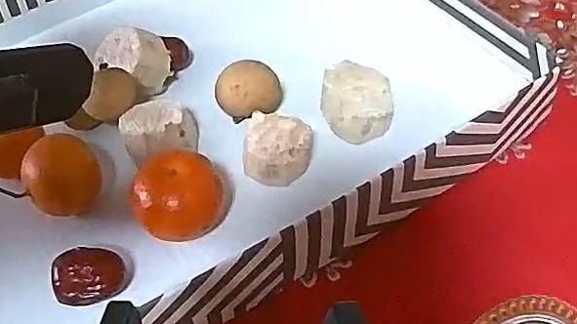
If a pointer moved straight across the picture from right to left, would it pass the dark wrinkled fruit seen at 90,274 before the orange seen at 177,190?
no

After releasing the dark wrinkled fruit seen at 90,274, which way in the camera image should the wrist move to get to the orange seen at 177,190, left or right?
right

